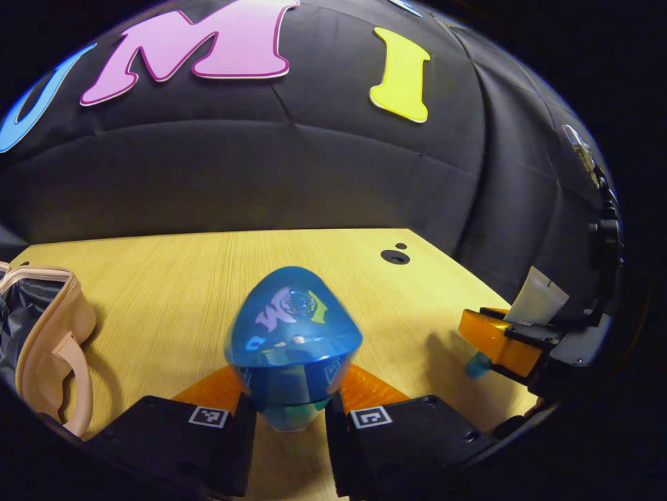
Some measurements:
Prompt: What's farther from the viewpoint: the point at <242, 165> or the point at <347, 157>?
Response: The point at <347, 157> is deeper.

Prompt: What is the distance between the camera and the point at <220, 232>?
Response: It's roughly 36.3 centimeters from the lens.

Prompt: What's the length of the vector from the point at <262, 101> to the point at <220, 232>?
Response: About 26.7 centimeters apart.

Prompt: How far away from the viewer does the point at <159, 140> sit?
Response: 21.9 centimeters, roughly.

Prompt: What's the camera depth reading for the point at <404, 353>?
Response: Roughly 21.4 centimeters.

